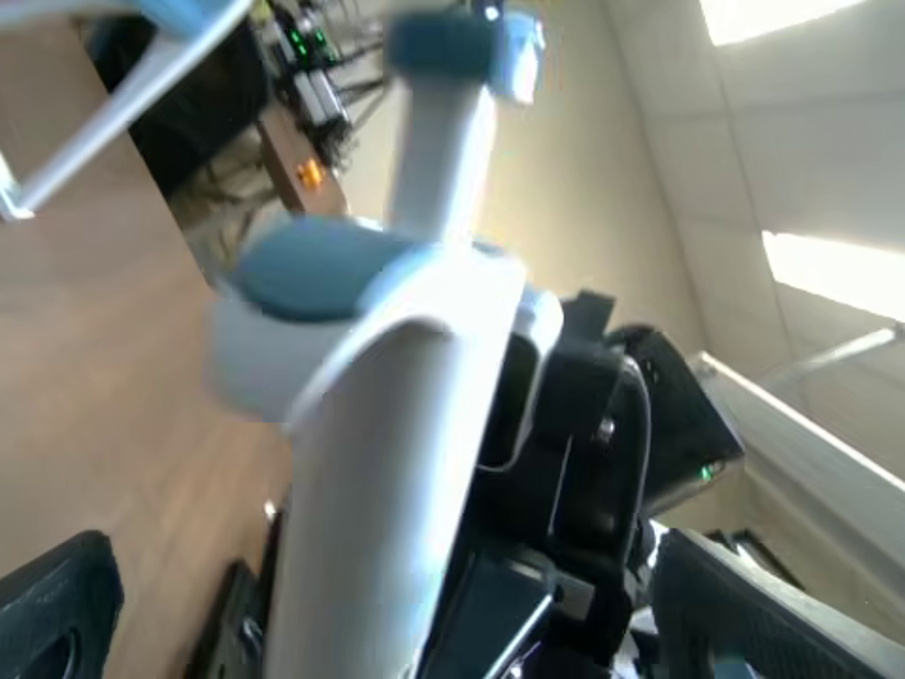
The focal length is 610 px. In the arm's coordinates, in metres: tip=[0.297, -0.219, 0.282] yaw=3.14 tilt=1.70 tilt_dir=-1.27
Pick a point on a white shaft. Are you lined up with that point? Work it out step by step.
White shaft: at (393, 434)
Spot straight below the gripper: (298, 595)
Error right in the image ~ -0.021 m (as if seen from straight overhead; perspective puts the point's pixel right of the landing spot)
Error up in the image ~ -0.012 m (as if seen from straight overhead; perspective puts the point's pixel above the landing spot)
Image right, in the arm's axes = (cos(yaw), sin(yaw)) = (cos(3.14), sin(3.14)) = (-1.000, 0.002)
Image up, in the arm's axes = (-sin(yaw), cos(yaw)) = (-0.002, -1.000)
Move = error right * image right + error up * image up = -0.021 * (-1.000, 0.002) + (-0.012) * (-0.002, -1.000) = (0.021, 0.012) m
New position = tip + move = (0.297, -0.219) + (0.021, 0.012) = (0.318, -0.207) m
Length of the move = sqrt(0.021**2 + 0.012**2) = 0.024 m
Lined up (within 0.02 m)? 0.024 >= 0.02, so no
